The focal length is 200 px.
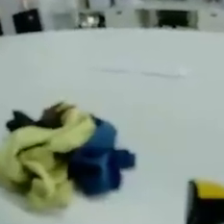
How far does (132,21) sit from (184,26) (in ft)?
3.879

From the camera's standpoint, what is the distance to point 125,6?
229.8cm

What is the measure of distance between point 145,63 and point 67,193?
491 mm

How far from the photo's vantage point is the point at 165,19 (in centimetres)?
300.6

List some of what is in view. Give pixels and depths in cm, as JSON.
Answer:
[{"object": "yellow-green garment", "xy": [35, 159], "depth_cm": 24.9}]

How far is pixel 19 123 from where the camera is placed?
32.4cm

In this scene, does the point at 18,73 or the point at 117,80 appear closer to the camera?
the point at 117,80

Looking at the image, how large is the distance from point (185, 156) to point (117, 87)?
0.899 ft

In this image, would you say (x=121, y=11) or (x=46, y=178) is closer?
(x=46, y=178)

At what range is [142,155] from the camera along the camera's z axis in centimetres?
31.7

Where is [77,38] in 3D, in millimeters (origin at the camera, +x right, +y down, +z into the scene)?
(-180, -393, 1025)

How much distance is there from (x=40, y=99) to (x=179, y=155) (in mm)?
354

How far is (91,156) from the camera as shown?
0.268 metres

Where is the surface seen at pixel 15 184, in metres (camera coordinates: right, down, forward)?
(-0.142, 0.115, 0.270)

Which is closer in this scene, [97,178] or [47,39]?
[97,178]

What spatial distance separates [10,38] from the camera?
4.362ft

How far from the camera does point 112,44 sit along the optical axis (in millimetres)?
856

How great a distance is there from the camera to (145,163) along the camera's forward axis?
0.995ft
